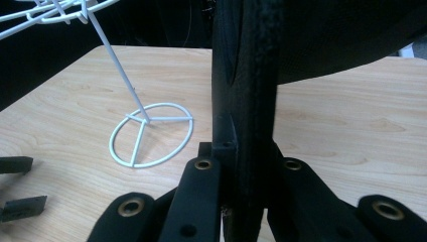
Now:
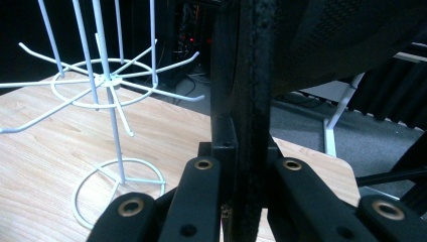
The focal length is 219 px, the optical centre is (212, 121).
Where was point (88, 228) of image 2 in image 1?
[125, 166]
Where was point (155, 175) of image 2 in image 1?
[183, 113]
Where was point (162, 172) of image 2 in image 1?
[189, 110]
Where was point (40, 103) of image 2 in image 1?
[80, 76]
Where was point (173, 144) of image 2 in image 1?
[200, 83]
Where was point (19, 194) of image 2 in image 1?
[70, 147]
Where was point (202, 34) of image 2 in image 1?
out of view
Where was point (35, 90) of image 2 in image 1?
[75, 67]
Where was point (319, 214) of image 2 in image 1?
on the gripper
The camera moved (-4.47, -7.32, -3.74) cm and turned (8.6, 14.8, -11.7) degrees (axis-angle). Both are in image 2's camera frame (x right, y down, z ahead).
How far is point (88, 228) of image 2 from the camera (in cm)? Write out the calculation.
Same point in image 1: (125, 166)
Lens distortion: small
With the camera's turn undone = (125, 166) rotated by (-8.6, -14.8, 11.7) degrees = (31, 183)
Shift in x = 31 - 88 = -57 px
Pixels from centre = 31 - 212 = -181 px
Depth = (focal length * move right - pixels from centre * move ahead) / shift = (219 * (-4.47) - (-181) * (-3.74)) / (-57) = (-978.93 - 676.94) / (-57) = -1655.87 / (-57) = 29.1 cm
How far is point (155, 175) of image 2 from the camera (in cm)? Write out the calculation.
Same point in image 1: (183, 113)
Lens distortion: small
With the camera's turn undone = (183, 113) rotated by (-8.6, -14.8, 11.7) degrees = (121, 134)
Shift in y = 134 - 175 = -41 px
Pixels from centre = 134 - 121 = 13 px
Depth = (focal length * move down - pixels from centre * move ahead) / shift = (219 * (-7.32) - 13 * (-3.74)) / (-41) = (-1603.08 - (-48.62)) / (-41) = -1554.46 / (-41) = 37.9 cm
